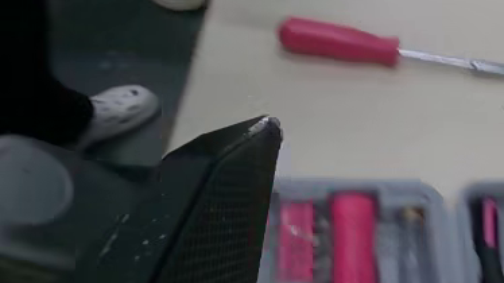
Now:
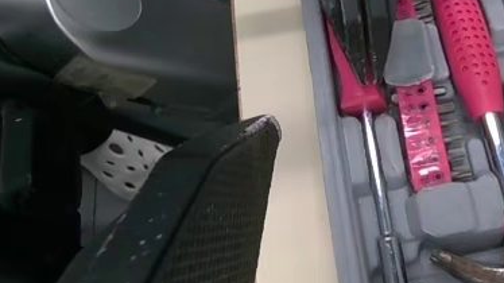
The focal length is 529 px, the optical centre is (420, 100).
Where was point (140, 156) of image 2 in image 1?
out of view
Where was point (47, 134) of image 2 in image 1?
out of view
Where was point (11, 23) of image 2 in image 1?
out of view
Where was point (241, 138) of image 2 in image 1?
on the gripper
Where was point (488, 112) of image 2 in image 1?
out of view
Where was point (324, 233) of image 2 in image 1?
out of view
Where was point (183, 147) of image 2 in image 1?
on the gripper
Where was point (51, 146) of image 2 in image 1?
out of view
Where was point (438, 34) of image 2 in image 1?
out of view
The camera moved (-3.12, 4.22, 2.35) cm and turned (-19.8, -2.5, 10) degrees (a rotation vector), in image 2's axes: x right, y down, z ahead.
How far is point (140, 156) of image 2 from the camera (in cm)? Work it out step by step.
In image 1: out of view, so can't triangulate
Estimated depth ≈ 84.6 cm
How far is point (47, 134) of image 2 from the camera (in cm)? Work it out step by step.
In image 1: out of view, so can't triangulate
Estimated depth ≈ 27.0 cm
